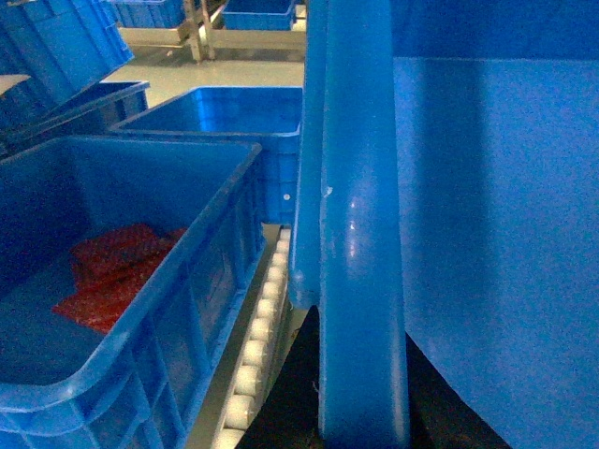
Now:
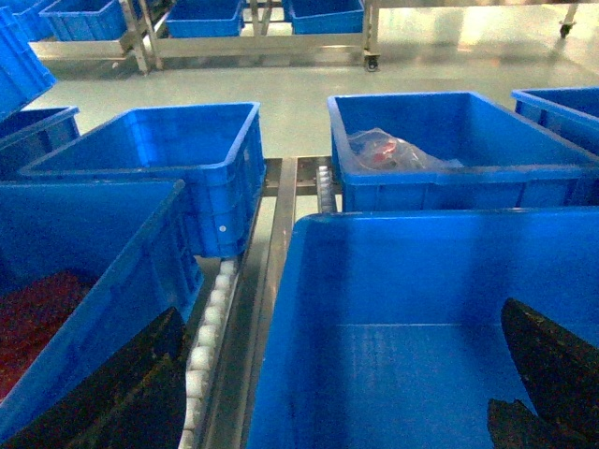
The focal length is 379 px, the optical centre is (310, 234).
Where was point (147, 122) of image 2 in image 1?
[211, 99]
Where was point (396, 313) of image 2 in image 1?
hidden
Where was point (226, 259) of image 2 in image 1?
[285, 227]
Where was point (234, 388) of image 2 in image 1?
hidden
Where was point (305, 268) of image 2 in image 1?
hidden
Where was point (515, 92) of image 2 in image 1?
hidden
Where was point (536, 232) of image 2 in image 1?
out of view
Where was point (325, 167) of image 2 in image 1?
hidden
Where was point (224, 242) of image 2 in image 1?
[286, 210]
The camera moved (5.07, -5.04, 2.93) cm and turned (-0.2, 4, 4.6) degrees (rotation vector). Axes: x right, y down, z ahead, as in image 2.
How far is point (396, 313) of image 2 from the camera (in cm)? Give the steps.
Match in image 1: hidden, so can't triangulate
Depth by eye: about 47.4 cm
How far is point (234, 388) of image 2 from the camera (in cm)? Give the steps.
Match in image 1: hidden, so can't triangulate
Depth by eye: about 45.6 cm
